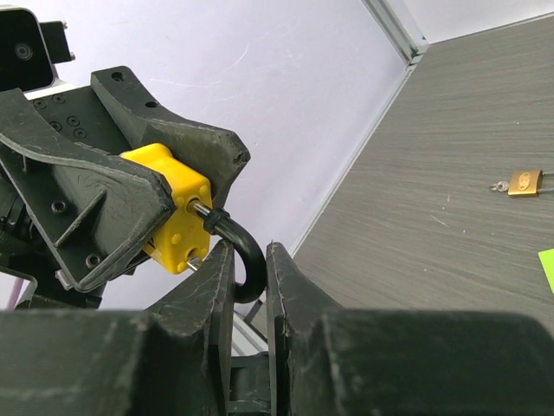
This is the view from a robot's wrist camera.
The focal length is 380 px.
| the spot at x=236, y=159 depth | 143 millimeters |
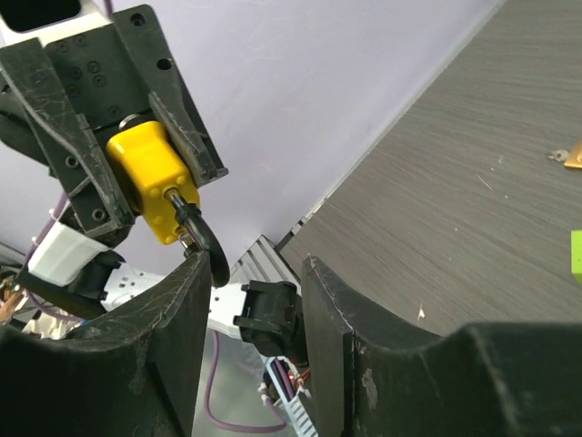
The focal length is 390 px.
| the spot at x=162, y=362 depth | 73 millimeters |
